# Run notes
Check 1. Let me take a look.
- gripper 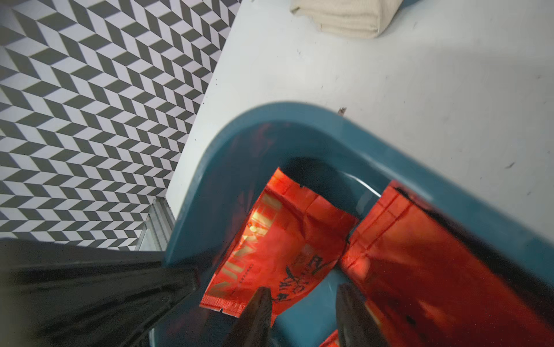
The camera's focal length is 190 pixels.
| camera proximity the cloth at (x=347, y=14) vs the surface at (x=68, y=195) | The cloth at (x=347, y=14) |
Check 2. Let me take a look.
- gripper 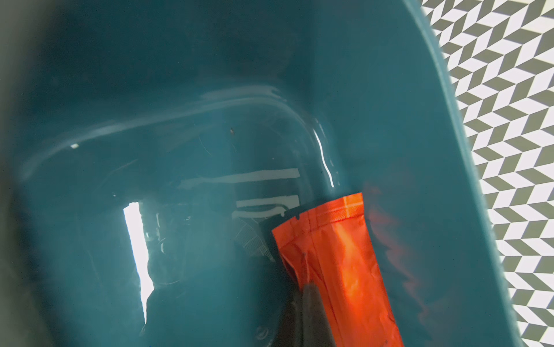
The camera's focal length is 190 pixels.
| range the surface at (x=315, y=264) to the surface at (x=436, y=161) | 67 mm |
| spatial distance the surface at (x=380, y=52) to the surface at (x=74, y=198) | 133 mm |
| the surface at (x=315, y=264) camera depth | 99 mm |
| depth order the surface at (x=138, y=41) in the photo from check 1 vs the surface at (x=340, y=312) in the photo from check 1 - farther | The surface at (x=138, y=41) in the photo from check 1 |
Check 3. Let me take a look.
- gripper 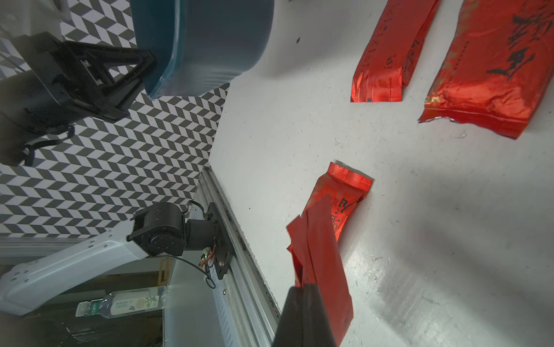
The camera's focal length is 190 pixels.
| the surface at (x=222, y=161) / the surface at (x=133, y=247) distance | 232 mm |
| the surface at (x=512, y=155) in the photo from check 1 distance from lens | 130 mm |
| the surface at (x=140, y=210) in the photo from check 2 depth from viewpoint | 93 mm |
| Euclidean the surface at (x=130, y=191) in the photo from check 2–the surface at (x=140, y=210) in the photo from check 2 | 9 mm |
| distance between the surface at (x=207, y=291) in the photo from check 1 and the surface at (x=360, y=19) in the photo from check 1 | 251 mm |
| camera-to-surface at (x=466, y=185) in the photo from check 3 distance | 123 mm |
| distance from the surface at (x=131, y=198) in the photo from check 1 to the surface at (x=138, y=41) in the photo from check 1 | 313 mm |
